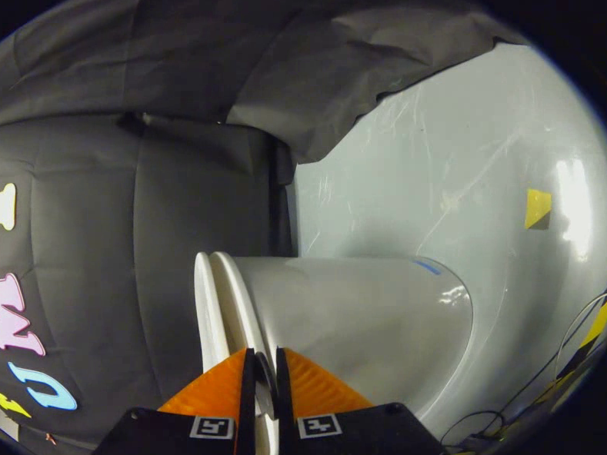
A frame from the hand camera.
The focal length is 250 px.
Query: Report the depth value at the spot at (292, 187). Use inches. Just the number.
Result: 35.3
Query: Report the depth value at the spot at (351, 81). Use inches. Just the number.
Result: 19.8
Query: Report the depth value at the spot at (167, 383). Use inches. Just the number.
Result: 23.3
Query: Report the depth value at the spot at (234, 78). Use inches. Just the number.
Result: 20.1
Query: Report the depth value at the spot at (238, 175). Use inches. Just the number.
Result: 28.7
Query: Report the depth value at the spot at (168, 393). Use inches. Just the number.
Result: 23.3
